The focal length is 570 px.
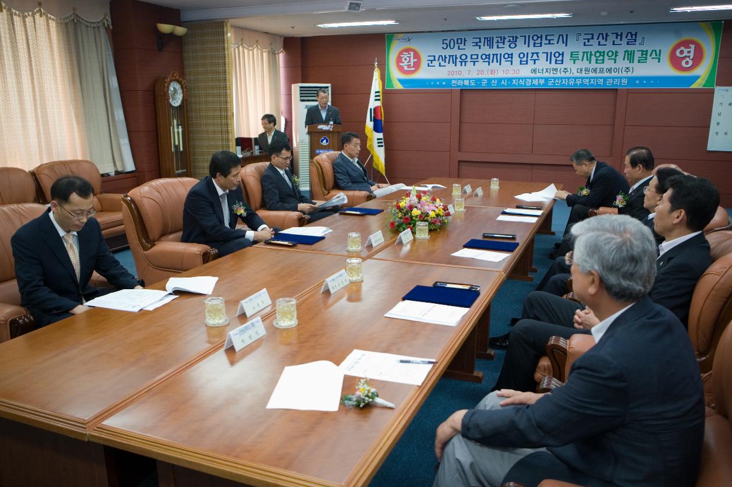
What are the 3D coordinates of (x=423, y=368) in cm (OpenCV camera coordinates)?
(18, 39, 180)

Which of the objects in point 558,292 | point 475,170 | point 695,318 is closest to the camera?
point 695,318

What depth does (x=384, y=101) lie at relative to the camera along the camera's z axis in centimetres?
989

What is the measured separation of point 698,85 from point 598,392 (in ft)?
27.7

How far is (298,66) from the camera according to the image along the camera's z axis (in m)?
10.2

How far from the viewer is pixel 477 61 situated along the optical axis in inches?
360

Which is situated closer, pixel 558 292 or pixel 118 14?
pixel 558 292

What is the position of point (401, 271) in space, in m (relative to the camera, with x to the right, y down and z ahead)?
(0.18, 0.14, 2.88)

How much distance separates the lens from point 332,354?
6.24ft

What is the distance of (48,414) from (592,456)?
4.75 ft

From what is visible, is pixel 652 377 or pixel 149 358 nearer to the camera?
pixel 652 377

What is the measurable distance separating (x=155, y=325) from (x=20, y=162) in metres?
4.96

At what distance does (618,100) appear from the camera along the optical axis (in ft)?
28.1

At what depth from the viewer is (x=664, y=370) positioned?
135 cm

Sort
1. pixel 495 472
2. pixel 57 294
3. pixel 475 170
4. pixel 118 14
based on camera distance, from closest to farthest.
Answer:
1. pixel 495 472
2. pixel 57 294
3. pixel 118 14
4. pixel 475 170

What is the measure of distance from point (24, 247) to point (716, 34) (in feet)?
29.0

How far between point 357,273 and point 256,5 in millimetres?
5798

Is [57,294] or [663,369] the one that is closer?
[663,369]

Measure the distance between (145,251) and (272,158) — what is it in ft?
5.78

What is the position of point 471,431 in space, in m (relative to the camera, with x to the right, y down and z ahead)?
(0.30, 0.53, 1.62)

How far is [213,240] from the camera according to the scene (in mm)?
3881

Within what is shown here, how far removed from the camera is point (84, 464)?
63.8 inches

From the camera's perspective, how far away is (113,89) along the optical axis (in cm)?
697
